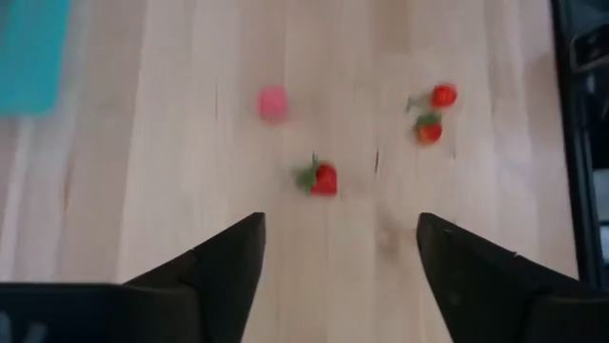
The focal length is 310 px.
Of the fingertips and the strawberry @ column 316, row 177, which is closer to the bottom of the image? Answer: the fingertips
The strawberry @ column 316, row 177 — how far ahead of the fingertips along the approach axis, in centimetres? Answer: about 17.0 cm
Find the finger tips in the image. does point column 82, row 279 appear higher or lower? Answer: lower
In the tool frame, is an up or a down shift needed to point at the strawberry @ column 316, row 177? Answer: down
